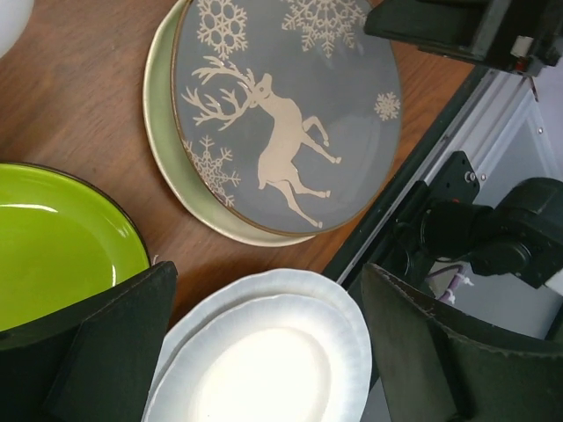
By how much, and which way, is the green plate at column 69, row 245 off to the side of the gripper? left: 125 millimetres
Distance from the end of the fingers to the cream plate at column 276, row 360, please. approximately 166 millimetres
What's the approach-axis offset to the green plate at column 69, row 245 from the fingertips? approximately 44 millimetres
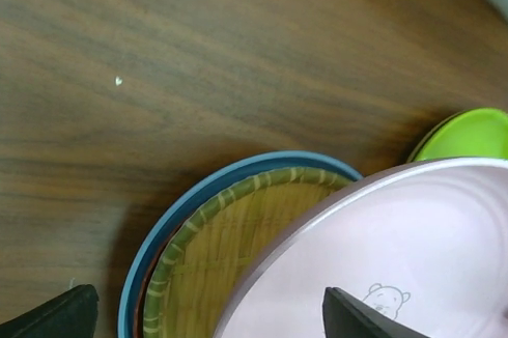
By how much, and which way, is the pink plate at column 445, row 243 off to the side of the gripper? right: 118 millimetres
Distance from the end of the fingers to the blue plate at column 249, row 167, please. approximately 96 millimetres
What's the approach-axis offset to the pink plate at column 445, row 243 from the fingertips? approximately 50 millimetres
